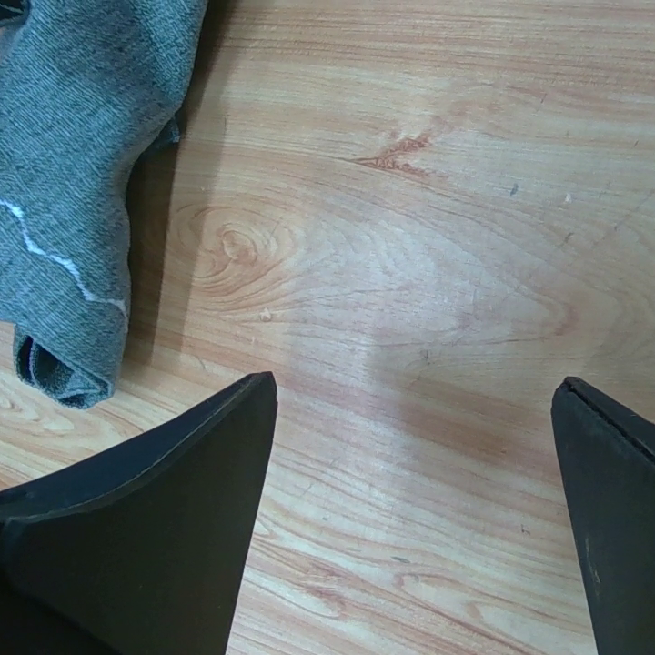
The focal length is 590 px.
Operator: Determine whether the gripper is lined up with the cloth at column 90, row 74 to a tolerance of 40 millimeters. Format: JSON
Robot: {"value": false}
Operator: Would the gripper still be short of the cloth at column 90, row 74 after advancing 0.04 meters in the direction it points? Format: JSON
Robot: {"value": true}
